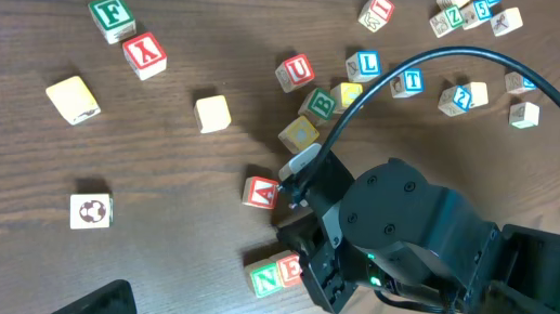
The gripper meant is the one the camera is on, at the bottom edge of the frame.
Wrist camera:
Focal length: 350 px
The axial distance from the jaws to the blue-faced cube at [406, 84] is 16 inches.
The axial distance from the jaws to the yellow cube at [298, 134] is 12 inches.
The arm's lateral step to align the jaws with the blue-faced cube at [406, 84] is 5 inches to the right.
